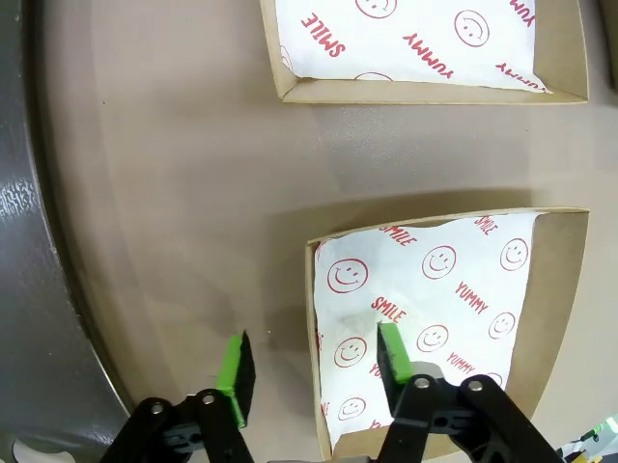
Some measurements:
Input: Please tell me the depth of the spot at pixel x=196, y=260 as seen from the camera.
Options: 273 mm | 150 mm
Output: 150 mm
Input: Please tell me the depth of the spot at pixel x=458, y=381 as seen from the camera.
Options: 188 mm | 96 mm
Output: 188 mm
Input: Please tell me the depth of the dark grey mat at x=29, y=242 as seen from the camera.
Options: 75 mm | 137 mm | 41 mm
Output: 137 mm
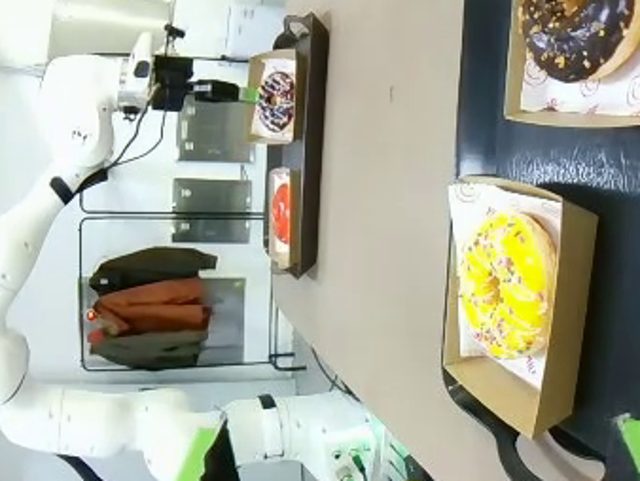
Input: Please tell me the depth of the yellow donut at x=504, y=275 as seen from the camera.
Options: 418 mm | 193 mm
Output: 418 mm
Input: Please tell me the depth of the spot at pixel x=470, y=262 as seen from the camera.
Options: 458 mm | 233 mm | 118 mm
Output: 458 mm
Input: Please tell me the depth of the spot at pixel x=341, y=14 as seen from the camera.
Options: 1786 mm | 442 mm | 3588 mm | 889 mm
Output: 889 mm
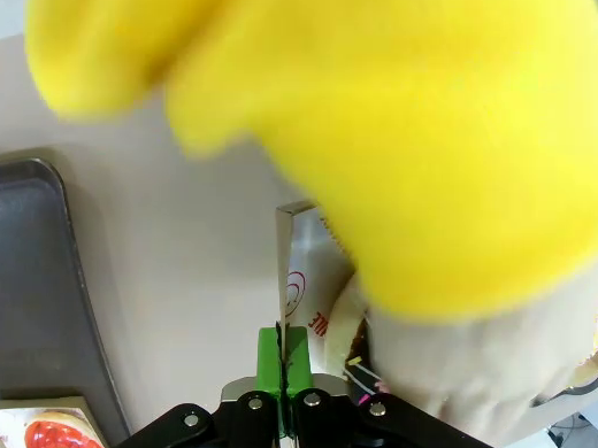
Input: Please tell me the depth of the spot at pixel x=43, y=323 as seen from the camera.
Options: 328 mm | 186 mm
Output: 328 mm
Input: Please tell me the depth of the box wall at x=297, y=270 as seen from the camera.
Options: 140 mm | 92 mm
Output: 140 mm
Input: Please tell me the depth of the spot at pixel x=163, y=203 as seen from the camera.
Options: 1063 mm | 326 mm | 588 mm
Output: 326 mm
